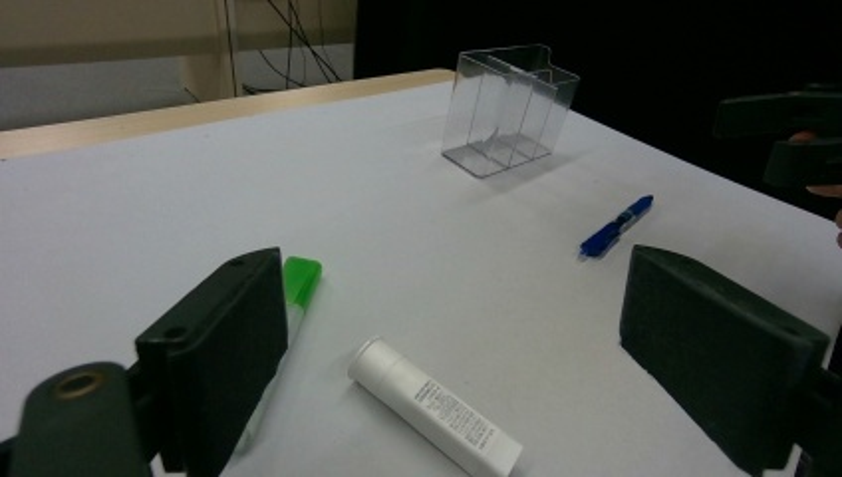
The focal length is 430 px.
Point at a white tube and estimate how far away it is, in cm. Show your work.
Position in the image: (465, 436)
Edge pixels: (419, 430), (448, 392)
Size in pixels = √((448 - 419)² + (430 - 392)²) = 48 px
True size ≈ 2.2 cm
Distance from the camera = focal length · true size / size in pixels = 430 · 2.2 / 48 = 19.7 cm
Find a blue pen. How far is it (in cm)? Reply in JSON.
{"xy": [604, 239], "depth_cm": 35.1}
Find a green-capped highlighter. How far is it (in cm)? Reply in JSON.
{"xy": [302, 269], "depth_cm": 26.8}
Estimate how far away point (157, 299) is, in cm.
25.0
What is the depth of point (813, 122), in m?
0.266
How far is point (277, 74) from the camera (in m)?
2.098
